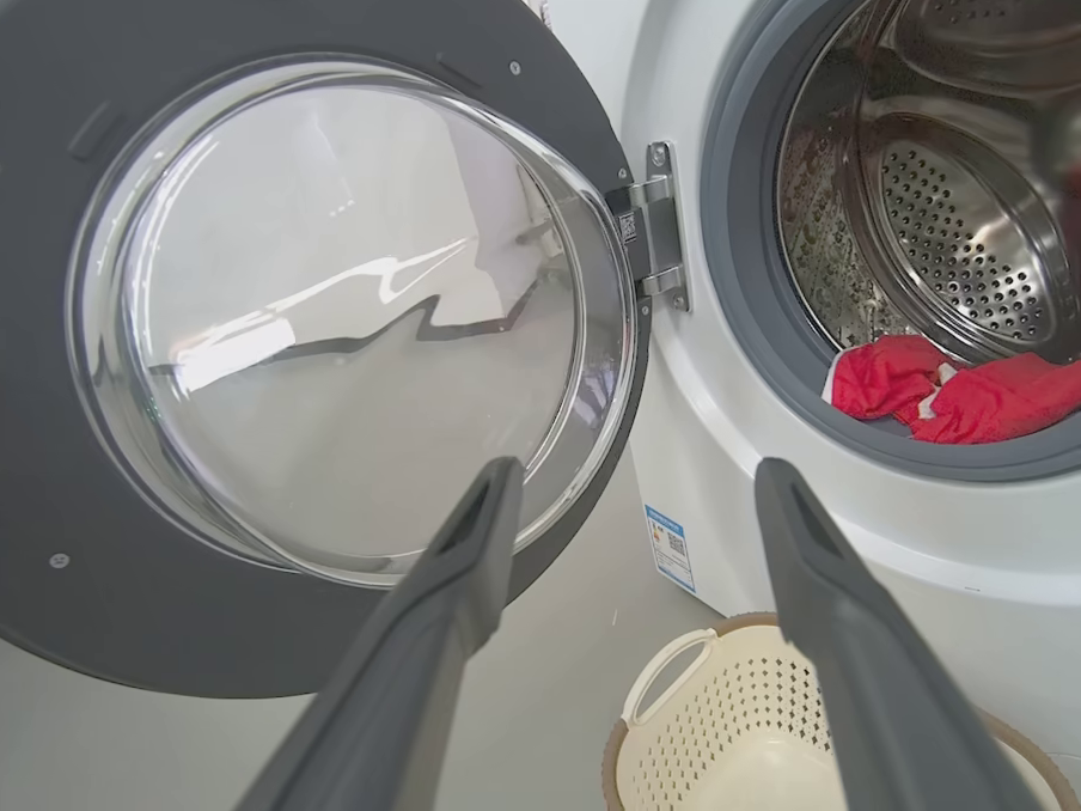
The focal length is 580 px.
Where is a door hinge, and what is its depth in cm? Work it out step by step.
Pixel: (645, 208)
Opposite edges: (619, 231), (679, 225)
Apparent span = √((679 − 619)² + (231 − 225)²) = 60 px
True span ≈ 5.4 cm
Distance = focal length × true span ÷ apparent span = 580 × 5.4 ÷ 60 = 52.2 cm
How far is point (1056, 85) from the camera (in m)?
0.548
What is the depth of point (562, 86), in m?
0.426
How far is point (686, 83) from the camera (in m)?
0.432
